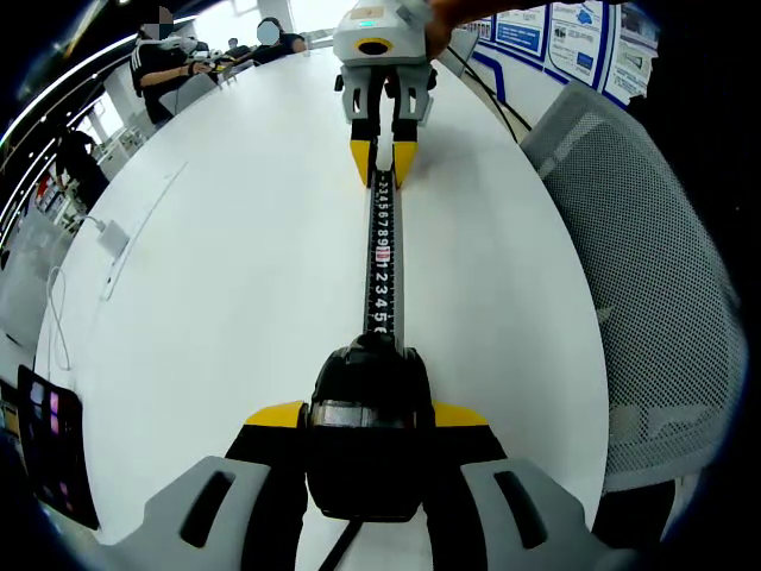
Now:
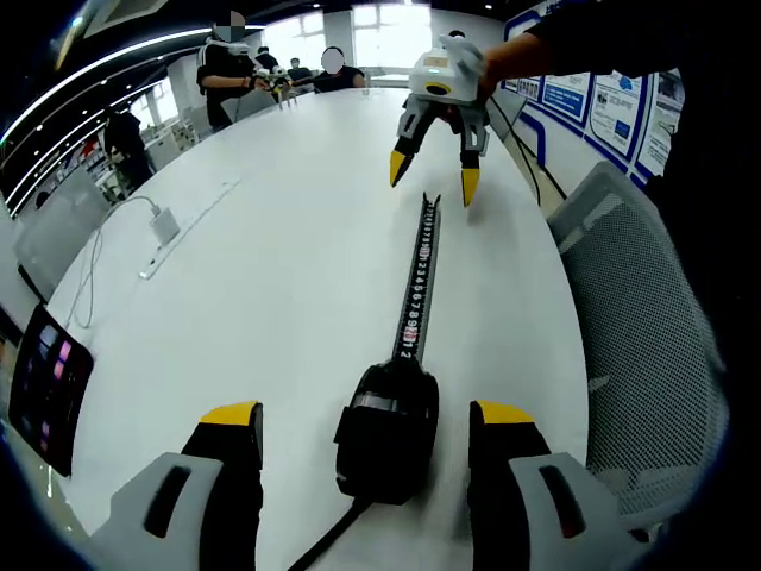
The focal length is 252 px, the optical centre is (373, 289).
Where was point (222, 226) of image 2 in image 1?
[169, 221]
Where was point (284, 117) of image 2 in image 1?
[225, 97]
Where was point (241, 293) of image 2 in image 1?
[193, 287]
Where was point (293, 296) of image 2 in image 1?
[245, 277]
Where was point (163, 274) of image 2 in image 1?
[122, 289]
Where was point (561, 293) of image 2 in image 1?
[550, 221]
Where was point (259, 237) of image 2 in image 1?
[204, 221]
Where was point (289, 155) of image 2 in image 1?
[229, 130]
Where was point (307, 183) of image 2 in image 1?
[249, 152]
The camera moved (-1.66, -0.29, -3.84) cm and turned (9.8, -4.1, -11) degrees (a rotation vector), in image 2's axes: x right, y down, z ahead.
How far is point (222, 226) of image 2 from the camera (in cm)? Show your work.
Same point in image 1: (169, 221)
Lens distortion: too large to triangulate
Depth ≈ 34.1 cm
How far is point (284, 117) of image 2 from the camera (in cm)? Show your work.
Same point in image 1: (225, 97)
Lens distortion: too large to triangulate
Depth ≈ 84.0 cm
